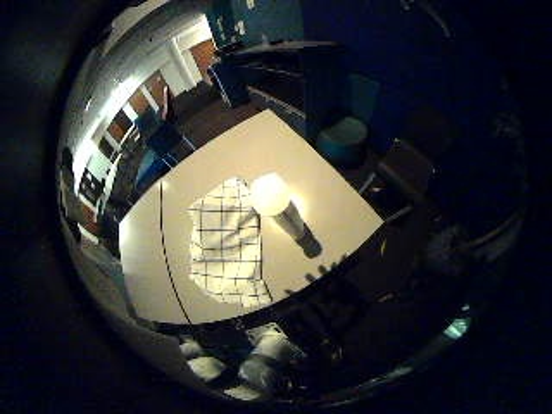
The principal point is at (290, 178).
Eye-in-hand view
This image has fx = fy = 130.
### Give the 3D distance separating pixel (199, 275) and pixel (392, 94).
Options: 82.5 centimeters | 161.3 centimeters
161.3 centimeters

### Distance of pixel (219, 171) relative to pixel (295, 240)?
Options: 13.0 centimeters | 24.1 centimeters | 44.7 centimeters
44.7 centimeters

### Quick one: depth of pixel (295, 240)?
Options: 23.2 centimeters | 58.3 centimeters | 36.8 centimeters
36.8 centimeters

### Along the viewing direction, how far away is pixel (335, 287)?
Options: 41.3 centimeters | 84.0 centimeters
84.0 centimeters

### Pixel (207, 206) is how far from pixel (330, 207)?
Options: 16.9 centimeters | 37.0 centimeters
37.0 centimeters

### Which is nearest the camera out of pixel (219, 171) and pixel (199, 275)?
Options: pixel (219, 171) | pixel (199, 275)
pixel (199, 275)

### what is distance of pixel (392, 94) to the camera
Options: 81.1 centimeters | 135.6 centimeters
81.1 centimeters

